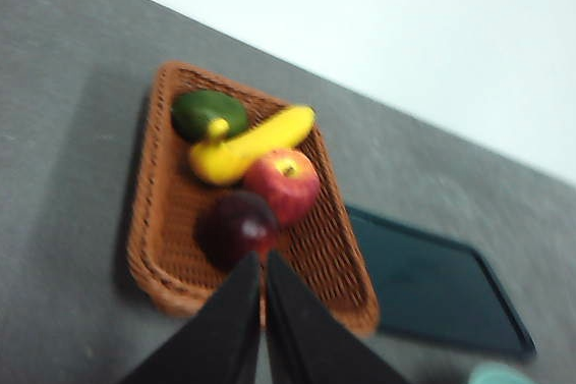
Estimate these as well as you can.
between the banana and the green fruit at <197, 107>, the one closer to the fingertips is the banana.
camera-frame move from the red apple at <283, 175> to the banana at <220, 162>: 5.5 centimeters left, 1.2 centimeters up and 1.3 centimeters back
